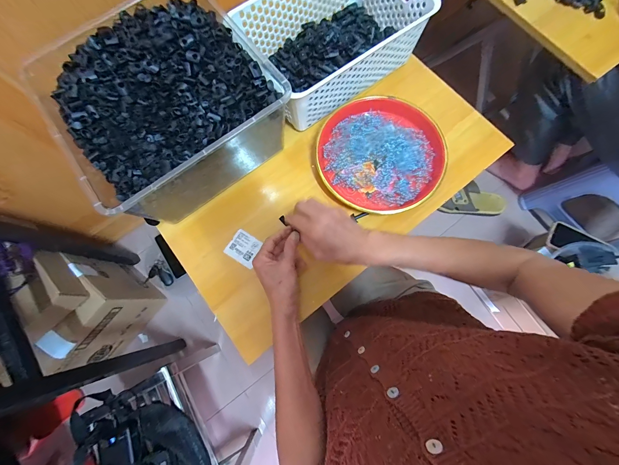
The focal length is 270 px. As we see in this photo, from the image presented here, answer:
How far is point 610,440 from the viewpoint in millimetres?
149

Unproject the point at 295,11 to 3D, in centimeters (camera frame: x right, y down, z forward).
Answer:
(-2.6, -41.0, 50.8)

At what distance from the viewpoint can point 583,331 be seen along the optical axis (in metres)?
0.215

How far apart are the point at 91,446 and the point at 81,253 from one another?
46.9cm

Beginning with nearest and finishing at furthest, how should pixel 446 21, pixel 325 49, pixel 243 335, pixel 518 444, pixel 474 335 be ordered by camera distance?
1. pixel 518 444
2. pixel 474 335
3. pixel 243 335
4. pixel 325 49
5. pixel 446 21

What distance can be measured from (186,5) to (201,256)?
0.391m

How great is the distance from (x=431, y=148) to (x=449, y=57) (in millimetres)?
682

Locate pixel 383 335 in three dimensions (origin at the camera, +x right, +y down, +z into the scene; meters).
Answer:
(0.103, 0.142, 0.378)

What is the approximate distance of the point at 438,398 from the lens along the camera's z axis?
9.16 inches

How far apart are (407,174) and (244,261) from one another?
322 millimetres

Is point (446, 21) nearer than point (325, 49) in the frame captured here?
No

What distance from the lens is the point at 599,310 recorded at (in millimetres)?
206

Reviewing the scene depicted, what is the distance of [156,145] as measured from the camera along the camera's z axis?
1.358 ft

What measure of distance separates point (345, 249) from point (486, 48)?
90.3 centimetres

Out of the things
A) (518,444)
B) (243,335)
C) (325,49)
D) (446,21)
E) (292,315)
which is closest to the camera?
(518,444)

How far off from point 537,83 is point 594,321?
766 mm

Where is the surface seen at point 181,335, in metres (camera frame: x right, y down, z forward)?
(-0.438, 0.352, 0.934)

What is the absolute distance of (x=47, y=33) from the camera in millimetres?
451

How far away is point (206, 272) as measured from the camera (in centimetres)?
47.1

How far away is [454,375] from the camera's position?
9.24 inches

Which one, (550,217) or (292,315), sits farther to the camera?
(550,217)

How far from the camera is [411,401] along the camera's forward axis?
248mm

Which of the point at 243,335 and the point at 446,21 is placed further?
the point at 446,21
